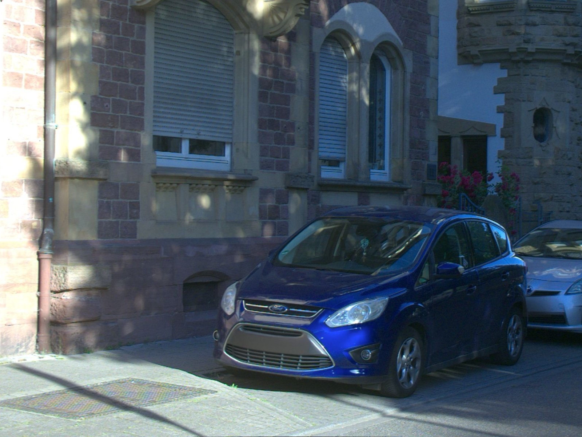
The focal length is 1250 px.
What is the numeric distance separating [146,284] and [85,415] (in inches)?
143

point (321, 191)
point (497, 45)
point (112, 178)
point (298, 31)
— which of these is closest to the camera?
point (112, 178)

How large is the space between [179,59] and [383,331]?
4.88 m

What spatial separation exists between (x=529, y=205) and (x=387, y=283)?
1370 centimetres

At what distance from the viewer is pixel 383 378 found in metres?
10.2

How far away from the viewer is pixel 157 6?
12.8 metres

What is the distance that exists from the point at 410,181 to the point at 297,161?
11.8 feet

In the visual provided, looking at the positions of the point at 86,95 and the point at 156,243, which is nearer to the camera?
the point at 86,95

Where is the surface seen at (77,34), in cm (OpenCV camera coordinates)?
(-210, -180, 1226)

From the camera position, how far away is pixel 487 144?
2485 centimetres

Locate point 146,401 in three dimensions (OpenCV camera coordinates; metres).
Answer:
(-1.19, 1.49, 10.24)

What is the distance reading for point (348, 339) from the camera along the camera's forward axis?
33.4 ft

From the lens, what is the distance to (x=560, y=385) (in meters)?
12.5

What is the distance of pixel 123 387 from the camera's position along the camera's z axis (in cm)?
1069

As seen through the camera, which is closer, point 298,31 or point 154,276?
point 154,276

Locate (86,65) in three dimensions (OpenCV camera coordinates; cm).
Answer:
(-203, -151, 1231)

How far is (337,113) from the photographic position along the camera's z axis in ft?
56.3

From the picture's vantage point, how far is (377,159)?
58.0 ft

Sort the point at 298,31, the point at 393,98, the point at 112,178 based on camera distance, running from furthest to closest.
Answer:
1. the point at 393,98
2. the point at 298,31
3. the point at 112,178

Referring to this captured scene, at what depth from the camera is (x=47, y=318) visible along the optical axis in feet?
39.7

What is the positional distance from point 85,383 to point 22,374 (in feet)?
2.41

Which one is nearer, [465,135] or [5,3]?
[5,3]

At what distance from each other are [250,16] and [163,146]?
1.88m
